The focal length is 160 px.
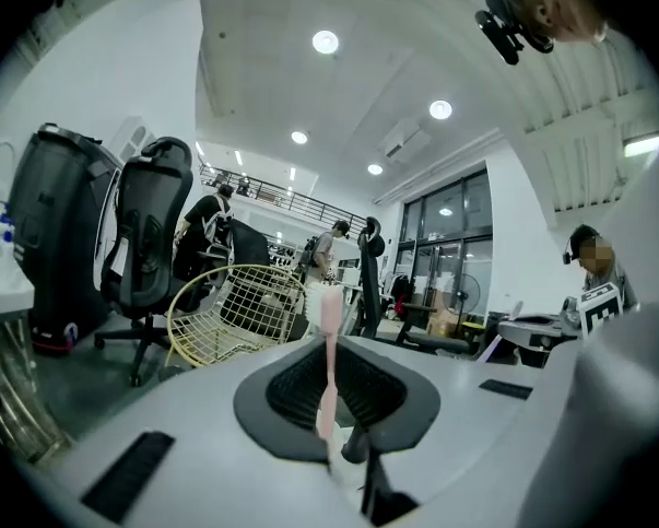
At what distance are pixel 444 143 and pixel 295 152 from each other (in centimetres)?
484.0

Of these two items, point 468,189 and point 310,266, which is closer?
point 310,266

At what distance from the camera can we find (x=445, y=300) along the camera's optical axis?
349.5cm

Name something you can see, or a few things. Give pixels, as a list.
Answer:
- pink toothbrush [328, 328]

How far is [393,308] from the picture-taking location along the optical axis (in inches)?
176.27

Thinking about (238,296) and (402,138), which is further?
(402,138)

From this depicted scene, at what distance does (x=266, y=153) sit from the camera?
4958mm

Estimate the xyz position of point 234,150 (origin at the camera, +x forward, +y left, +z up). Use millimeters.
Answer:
(4702, 3450, 4110)

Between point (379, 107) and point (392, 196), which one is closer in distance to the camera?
point (379, 107)

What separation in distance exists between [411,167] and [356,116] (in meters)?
2.548

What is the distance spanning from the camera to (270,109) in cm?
353.9

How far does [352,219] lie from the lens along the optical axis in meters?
6.000

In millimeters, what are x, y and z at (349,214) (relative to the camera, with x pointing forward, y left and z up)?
(5912, -734, 1824)

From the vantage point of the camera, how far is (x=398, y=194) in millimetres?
5357

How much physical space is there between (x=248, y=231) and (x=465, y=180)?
5.444m

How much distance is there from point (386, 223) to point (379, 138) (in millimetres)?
2944

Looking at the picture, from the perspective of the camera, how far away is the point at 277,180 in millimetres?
5794

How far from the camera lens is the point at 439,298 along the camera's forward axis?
3.640 meters
